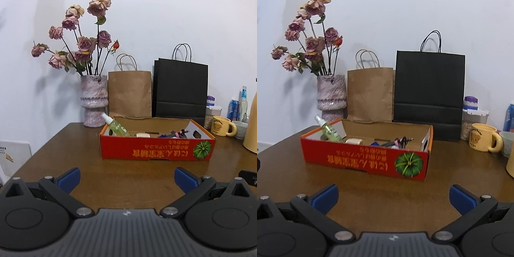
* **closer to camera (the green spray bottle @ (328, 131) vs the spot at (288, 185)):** the spot at (288, 185)
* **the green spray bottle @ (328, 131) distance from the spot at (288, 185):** 20.7 cm
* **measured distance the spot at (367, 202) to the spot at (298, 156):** 30.0 cm
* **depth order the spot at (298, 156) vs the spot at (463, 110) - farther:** the spot at (463, 110)
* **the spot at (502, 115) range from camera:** 64.5 cm
